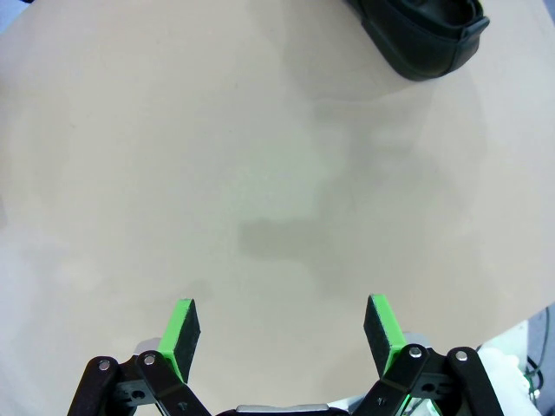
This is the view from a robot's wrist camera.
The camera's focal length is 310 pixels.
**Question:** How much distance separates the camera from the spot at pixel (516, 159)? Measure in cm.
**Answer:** ~24.2 cm

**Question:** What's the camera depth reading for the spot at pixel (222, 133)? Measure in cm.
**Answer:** ~26.1 cm

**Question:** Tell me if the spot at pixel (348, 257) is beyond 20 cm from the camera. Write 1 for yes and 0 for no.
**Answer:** 1

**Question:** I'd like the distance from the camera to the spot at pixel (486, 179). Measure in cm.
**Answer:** ~24.9 cm

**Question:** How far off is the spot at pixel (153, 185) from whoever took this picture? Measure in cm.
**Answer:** ~27.4 cm

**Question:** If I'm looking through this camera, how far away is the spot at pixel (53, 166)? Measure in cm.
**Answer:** ~27.9 cm

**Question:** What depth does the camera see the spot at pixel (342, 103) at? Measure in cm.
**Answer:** ~24.9 cm

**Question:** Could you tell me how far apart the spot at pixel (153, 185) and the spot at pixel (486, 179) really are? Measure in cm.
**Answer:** ~31.4 cm

